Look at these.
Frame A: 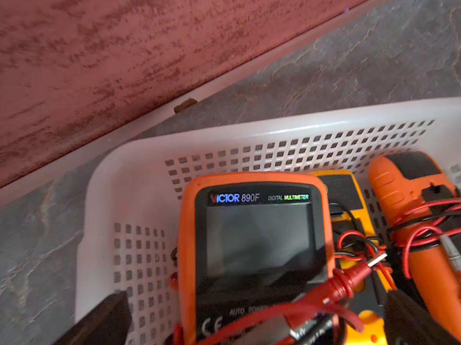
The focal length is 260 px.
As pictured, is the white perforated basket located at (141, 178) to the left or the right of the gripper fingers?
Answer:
Left.
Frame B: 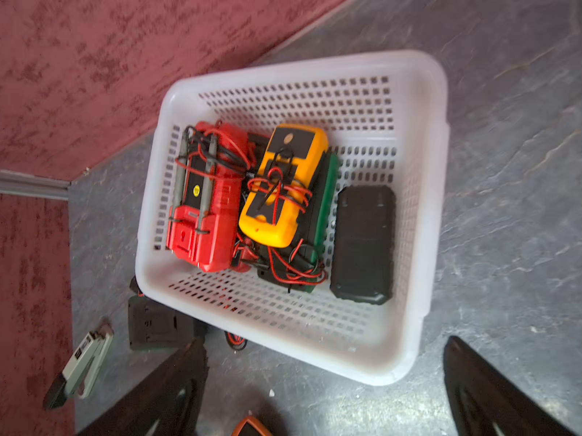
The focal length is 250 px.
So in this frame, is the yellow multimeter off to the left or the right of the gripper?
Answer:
Left.
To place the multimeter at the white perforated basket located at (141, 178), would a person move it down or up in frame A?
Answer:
Up.
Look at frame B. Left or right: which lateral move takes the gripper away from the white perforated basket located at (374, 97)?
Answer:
Left.
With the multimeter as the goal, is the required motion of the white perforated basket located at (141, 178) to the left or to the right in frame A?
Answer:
Right.
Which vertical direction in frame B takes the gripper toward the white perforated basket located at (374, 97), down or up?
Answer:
Up.
